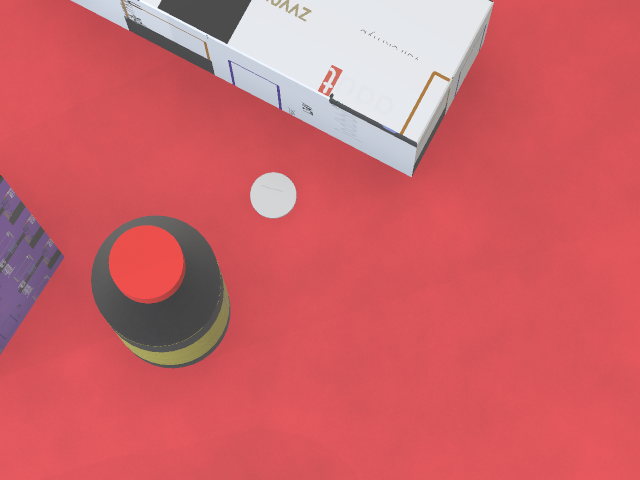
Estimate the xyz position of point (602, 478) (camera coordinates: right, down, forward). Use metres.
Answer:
(0.130, 0.110, 1.018)

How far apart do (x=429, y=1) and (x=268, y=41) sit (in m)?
0.073

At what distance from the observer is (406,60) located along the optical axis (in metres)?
0.972

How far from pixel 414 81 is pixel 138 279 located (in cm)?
16.5

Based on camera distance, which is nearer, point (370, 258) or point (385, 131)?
point (385, 131)

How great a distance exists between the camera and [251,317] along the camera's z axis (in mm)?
1032

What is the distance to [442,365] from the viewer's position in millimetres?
1027

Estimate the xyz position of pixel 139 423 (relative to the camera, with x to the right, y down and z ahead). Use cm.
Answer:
(-8.4, 8.5, 102.4)

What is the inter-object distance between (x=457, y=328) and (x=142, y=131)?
6.90 inches

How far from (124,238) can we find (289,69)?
129 millimetres

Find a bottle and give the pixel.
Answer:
[161,291]

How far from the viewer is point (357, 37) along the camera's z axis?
3.196 ft

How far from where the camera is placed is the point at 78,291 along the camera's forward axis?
1.035 m

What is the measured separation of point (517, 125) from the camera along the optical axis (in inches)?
41.18

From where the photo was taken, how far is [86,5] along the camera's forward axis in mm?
1047

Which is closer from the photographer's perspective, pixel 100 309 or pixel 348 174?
pixel 100 309

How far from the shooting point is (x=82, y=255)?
3.403 ft
